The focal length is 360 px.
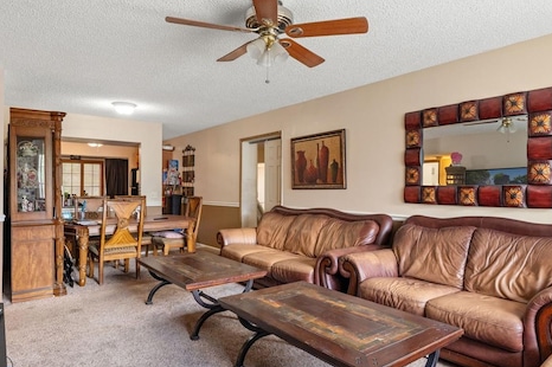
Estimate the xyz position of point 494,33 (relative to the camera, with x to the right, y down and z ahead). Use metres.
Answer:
(1.67, -1.14, 2.69)

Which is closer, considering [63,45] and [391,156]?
[63,45]

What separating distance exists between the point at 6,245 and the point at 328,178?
4.09 meters

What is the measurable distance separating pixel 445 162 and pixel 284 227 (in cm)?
212

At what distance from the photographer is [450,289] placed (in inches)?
106

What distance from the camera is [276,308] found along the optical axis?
6.91 ft

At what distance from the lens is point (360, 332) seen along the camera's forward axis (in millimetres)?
1731

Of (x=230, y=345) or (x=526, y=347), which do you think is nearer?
(x=526, y=347)

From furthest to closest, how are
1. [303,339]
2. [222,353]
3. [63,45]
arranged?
[63,45]
[222,353]
[303,339]

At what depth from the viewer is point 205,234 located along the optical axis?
711 centimetres

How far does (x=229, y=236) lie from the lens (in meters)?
4.75

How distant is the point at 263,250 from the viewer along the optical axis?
4388 millimetres

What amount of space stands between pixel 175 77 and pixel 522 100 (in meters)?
3.29

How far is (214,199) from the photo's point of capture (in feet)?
22.7

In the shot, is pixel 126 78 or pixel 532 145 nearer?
pixel 532 145

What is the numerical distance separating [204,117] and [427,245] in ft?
14.1

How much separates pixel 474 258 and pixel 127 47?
3328 millimetres

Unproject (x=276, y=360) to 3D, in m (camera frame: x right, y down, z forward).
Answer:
(0.01, 1.18, 2.38)

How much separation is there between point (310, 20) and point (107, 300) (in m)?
3.29

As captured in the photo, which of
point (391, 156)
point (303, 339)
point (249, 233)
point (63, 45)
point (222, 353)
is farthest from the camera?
point (249, 233)

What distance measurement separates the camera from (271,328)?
1.86m

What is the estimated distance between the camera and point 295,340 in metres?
1.69

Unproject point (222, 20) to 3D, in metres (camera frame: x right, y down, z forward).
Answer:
(-0.37, -1.15, 2.63)
